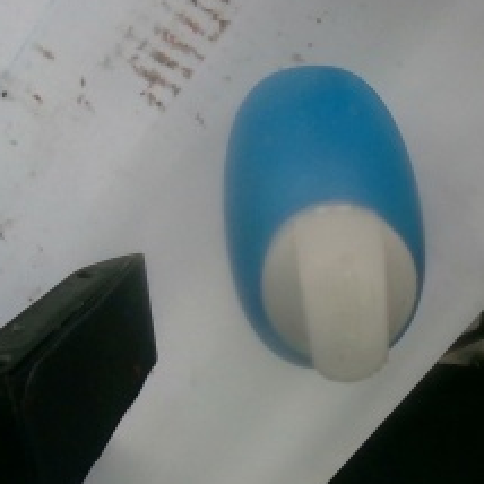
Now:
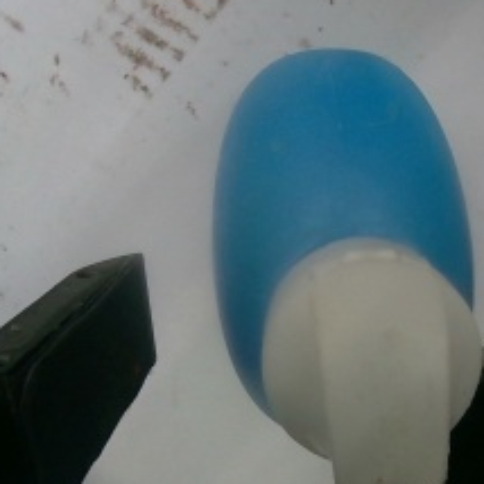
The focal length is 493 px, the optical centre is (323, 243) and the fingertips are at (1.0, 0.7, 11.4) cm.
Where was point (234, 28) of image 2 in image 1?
[234, 47]
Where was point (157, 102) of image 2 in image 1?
[169, 115]
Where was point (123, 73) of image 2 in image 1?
[140, 91]
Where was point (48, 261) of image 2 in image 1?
[79, 259]
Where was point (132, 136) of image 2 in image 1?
[149, 146]
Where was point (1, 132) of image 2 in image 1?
[36, 147]
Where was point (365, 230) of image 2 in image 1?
[335, 196]
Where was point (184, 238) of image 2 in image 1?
[197, 235]
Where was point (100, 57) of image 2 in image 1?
[120, 78]
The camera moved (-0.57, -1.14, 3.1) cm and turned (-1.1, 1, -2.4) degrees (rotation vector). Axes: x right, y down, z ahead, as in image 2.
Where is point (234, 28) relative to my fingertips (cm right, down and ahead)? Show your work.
Same point in image 1: (234, 47)
Lens distortion: small
Without the rotation = (234, 47) rotated by (1.1, -1, 2.4) degrees = (233, 32)
Parallax in y = 32 - 28 = 4 px, too small to triangulate
Estimated depth ≈ 23.2 cm
Right of the camera = (x - centre x) · depth / focal length = (234 - 323) · 23.2 / 493 = -4.2 cm
Down from the camera = (y - centre y) · depth / focal length = (28 - 243) · 23.2 / 493 = -10.1 cm
From the fingertips = (right, down, depth) - fingertips = (-4.2, -10.1, 23.2) - (1.0, 0.7, 11.4) = (-5.2, -10.8, 11.8) cm
Is that point where the fingertips would close? no
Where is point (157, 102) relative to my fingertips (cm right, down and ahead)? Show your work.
Same point in image 1: (169, 115)
Lens distortion: small
Without the rotation = (169, 115) rotated by (1.1, -1, 2.4) degrees = (164, 98)
Parallax in x = 164 - 157 = 7 px, too small to triangulate
Estimated depth ≈ 23.6 cm
Right of the camera = (x - centre x) · depth / focal length = (157 - 323) · 23.6 / 493 = -7.9 cm
Down from the camera = (y - centre y) · depth / focal length = (102 - 243) · 23.6 / 493 = -6.7 cm
From the fingertips = (right, down, depth) - fingertips = (-7.9, -6.7, 23.6) - (1.0, 0.7, 11.4) = (-8.9, -7.4, 12.2) cm
Is that point where the fingertips would close? no
